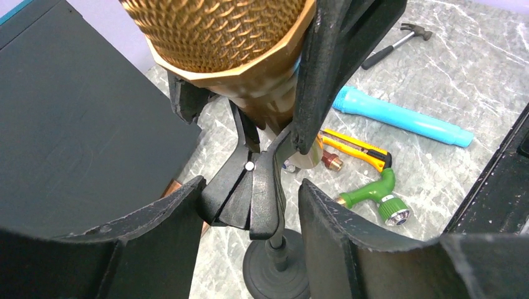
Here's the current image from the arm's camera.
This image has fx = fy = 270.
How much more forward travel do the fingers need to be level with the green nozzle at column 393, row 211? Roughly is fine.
9 centimeters
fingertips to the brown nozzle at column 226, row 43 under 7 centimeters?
no
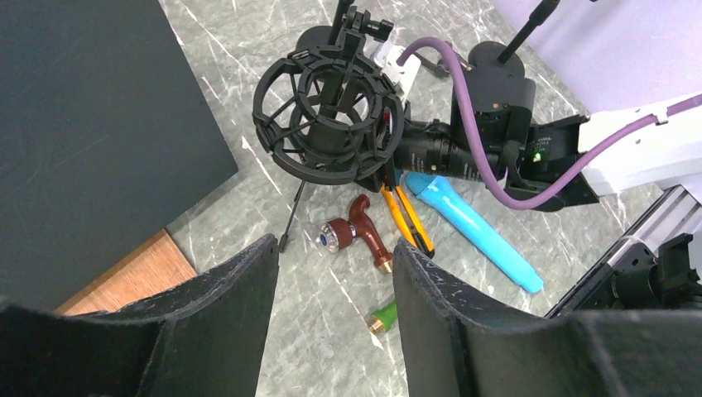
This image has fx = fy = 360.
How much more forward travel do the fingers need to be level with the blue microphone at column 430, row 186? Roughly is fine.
24 centimeters
